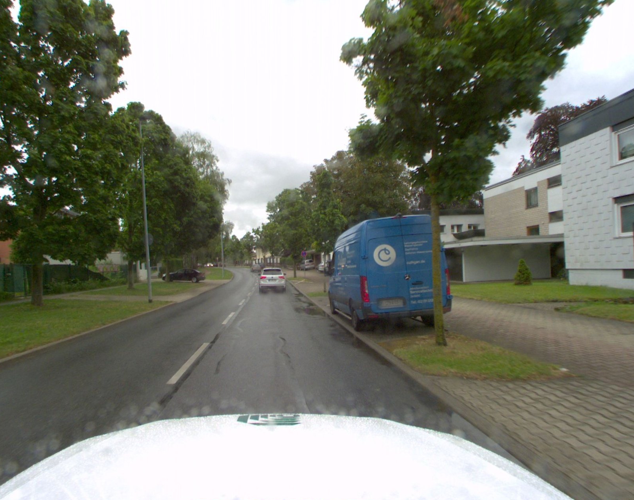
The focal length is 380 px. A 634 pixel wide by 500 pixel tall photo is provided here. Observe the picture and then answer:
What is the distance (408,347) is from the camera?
717cm

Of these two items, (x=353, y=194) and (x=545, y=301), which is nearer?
(x=545, y=301)

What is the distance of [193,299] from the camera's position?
2049 centimetres

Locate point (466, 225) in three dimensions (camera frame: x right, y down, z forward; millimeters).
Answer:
(18702, -2944, 52959)

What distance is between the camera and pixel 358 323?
9.16 metres

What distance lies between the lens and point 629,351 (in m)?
6.37

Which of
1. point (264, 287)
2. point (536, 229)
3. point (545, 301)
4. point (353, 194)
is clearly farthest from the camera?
point (353, 194)

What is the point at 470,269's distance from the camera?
26.0 m

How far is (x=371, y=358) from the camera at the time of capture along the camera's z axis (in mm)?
8377

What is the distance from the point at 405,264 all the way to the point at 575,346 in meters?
3.17

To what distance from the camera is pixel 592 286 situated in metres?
16.6

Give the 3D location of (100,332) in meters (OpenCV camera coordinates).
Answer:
(-5.77, 2.17, 9.36)

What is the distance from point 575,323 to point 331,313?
655 cm

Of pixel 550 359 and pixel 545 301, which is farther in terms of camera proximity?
pixel 545 301

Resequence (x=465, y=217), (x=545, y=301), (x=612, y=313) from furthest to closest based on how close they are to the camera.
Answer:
(x=465, y=217) > (x=545, y=301) > (x=612, y=313)

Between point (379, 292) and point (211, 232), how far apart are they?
1104 inches

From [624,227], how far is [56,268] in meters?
29.0

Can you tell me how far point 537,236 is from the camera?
946 inches

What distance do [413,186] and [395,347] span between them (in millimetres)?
2970

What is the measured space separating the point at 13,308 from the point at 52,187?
18.2 feet

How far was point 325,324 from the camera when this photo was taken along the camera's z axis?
430 inches

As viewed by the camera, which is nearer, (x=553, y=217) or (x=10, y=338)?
(x=10, y=338)

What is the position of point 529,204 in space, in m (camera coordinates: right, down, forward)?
(14.32, -3.01, 29.06)
